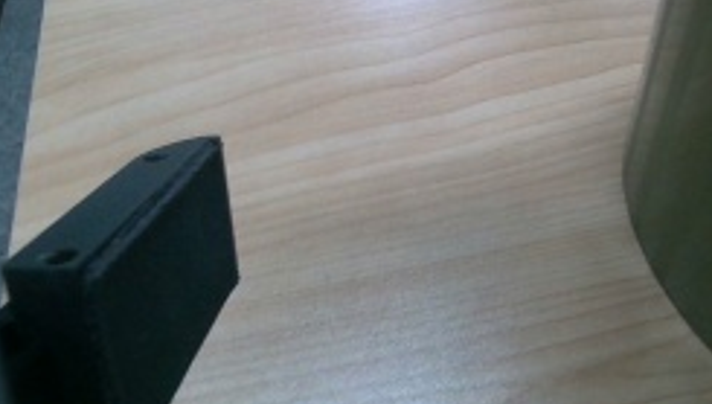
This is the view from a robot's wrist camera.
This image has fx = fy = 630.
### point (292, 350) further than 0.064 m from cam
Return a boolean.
true

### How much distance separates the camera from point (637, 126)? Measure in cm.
16.0 cm

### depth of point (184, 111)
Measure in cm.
21.1 cm

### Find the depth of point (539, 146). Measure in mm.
189 mm

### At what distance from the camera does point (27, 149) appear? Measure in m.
0.206 m

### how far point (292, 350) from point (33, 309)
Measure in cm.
9.0 cm

